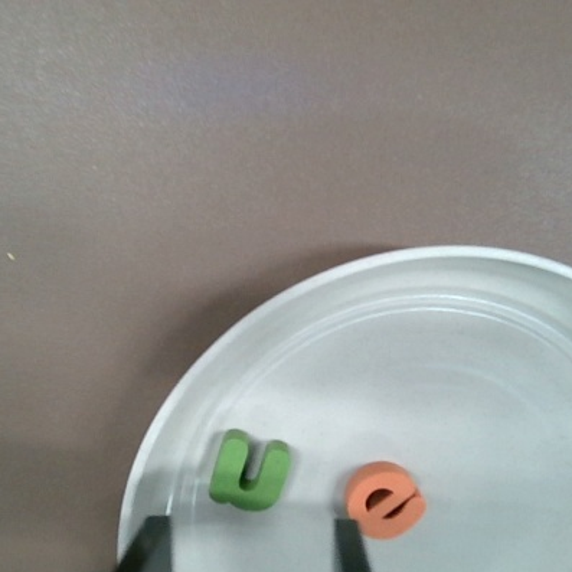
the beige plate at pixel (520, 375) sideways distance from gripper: right: 8.8 centimetres
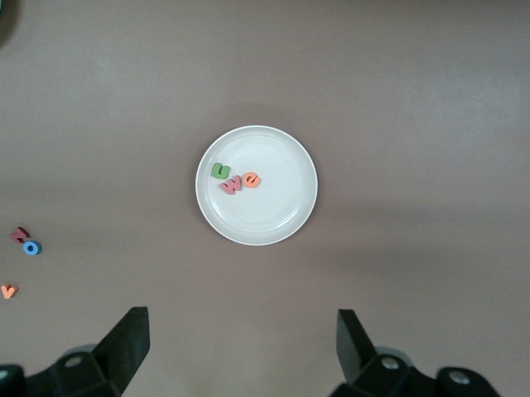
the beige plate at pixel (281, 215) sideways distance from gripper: right: 4.0 centimetres
